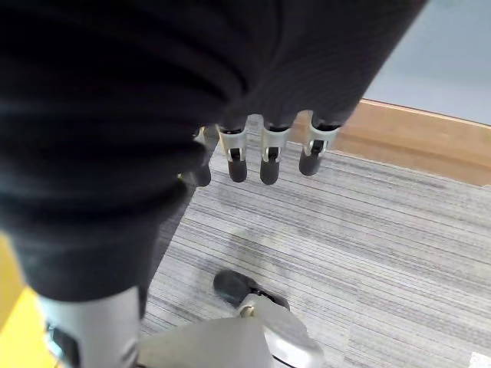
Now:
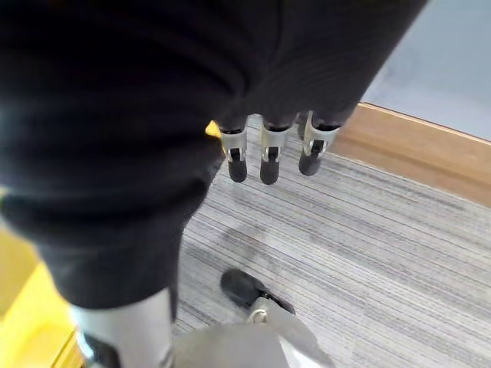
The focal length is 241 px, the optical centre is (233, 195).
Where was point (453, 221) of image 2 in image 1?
[435, 201]
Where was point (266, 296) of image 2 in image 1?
[258, 292]
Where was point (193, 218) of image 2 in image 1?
[181, 223]
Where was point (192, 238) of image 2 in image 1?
[182, 243]
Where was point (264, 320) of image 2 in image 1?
[251, 314]
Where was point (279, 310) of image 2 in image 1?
[268, 304]
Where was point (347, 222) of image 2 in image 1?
[332, 212]
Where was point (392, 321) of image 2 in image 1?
[385, 304]
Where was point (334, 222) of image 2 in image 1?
[320, 213]
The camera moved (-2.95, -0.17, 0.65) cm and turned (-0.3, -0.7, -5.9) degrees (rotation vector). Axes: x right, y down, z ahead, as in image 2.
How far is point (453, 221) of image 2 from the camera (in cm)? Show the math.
Match in image 1: (435, 201)
Lens distortion: small
With the camera's turn undone = (435, 201) rotated by (0.3, 0.7, 5.9) degrees = (438, 221)
Shift in x = 438 − 453 = -15 px
Pixels from centre = 438 − 233 = 205 px
Depth = (focal length × move right − pixels from centre × move ahead) / shift = (241 × (-2.95) − 205 × 0.65) / (-15) = (-710.95 − 133.25) / (-15) = -844.2 / (-15) = 56.3 cm
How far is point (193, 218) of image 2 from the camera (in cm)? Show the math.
Match in image 1: (181, 223)
Lens distortion: small
With the camera's turn undone = (181, 223) rotated by (0.3, 0.7, 5.9) degrees = (182, 216)
Shift in x = 182 − 193 = -11 px
Pixels from centre = 182 − 233 = -51 px
Depth = (focal length × move right − pixels from centre × move ahead) / shift = (241 × (-2.95) − (-51) × 0.65) / (-11) = (-710.95 − (-33.15)) / (-11) = -677.8 / (-11) = 61.6 cm
